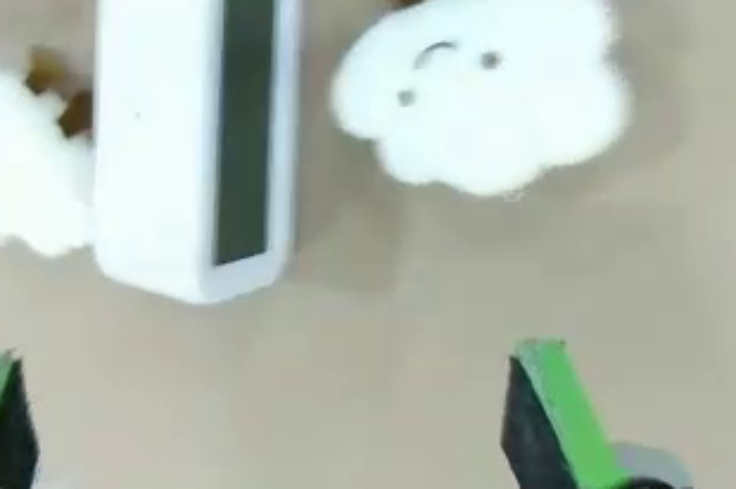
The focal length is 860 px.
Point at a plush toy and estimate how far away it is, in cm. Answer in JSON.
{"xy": [487, 84], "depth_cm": 26.6}
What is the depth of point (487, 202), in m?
0.32
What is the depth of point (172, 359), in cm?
39.0
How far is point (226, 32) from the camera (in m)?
0.30
